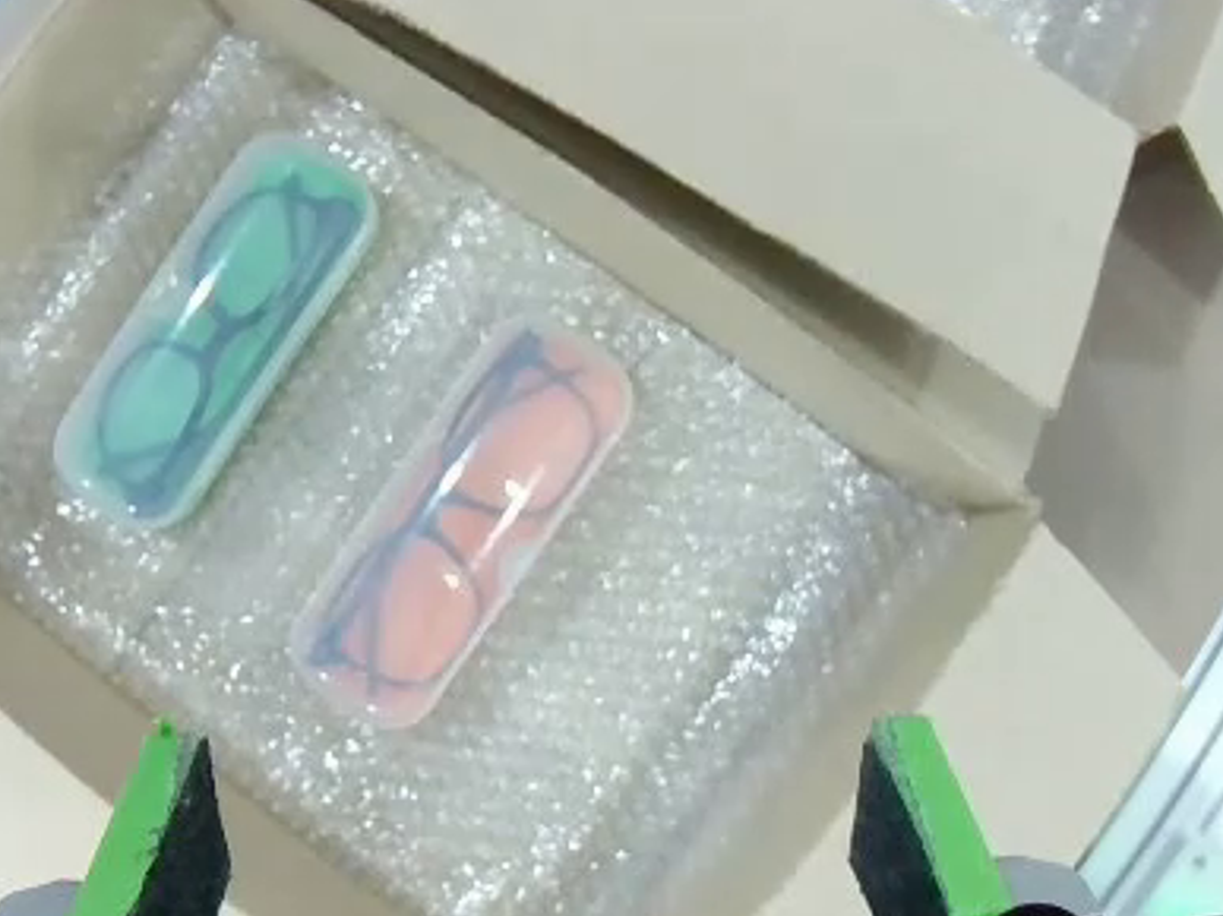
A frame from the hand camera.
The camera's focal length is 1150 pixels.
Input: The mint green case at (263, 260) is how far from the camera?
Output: 419 mm.
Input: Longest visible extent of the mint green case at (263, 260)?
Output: 164 mm.
